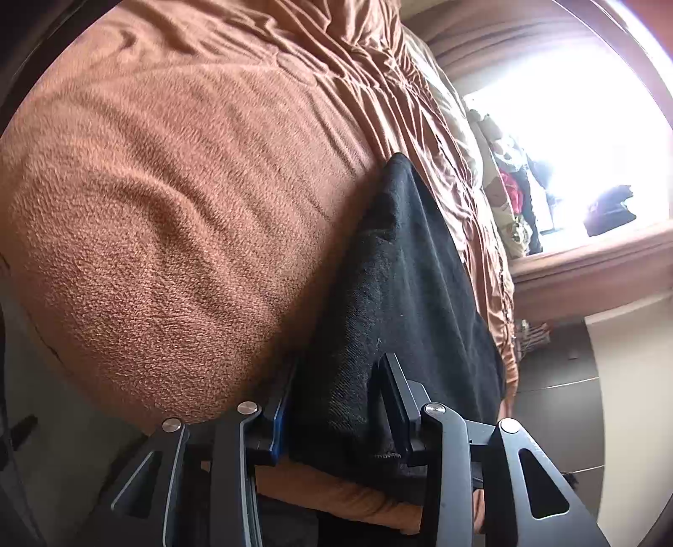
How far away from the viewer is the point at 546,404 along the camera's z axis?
1.276m

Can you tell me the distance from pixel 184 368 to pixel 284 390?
0.127ft

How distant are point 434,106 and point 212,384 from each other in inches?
39.46

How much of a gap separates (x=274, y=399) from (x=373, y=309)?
0.068 metres

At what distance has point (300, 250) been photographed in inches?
5.59

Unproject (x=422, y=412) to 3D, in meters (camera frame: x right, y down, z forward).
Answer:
(0.027, 0.040, 0.074)

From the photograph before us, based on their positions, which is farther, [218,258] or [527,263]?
[527,263]

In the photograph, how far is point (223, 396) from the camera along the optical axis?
0.090 meters

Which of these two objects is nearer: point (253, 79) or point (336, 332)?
point (336, 332)

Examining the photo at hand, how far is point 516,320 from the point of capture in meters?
1.629

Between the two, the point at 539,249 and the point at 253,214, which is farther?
the point at 539,249

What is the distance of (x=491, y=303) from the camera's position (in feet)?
2.139

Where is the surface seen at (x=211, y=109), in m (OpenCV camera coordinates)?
(-0.072, -0.103, 0.107)

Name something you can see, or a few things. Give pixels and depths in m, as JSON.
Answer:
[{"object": "brown blanket", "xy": [177, 202], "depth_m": 0.085}, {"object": "black pants", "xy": [412, 295], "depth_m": 0.183}]

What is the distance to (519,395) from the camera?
1486 mm

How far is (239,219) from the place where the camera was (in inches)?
4.44

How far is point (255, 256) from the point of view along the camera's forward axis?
4.57 inches

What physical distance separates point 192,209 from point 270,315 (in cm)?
5.9
